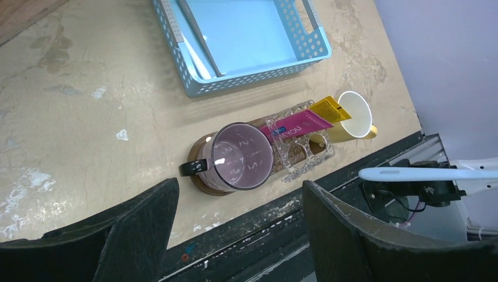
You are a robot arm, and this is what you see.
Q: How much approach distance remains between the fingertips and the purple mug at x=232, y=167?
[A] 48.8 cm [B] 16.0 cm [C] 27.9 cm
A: [B]
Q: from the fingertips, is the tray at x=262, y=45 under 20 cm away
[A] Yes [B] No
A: [B]
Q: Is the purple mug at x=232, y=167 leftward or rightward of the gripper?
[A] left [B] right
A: [A]
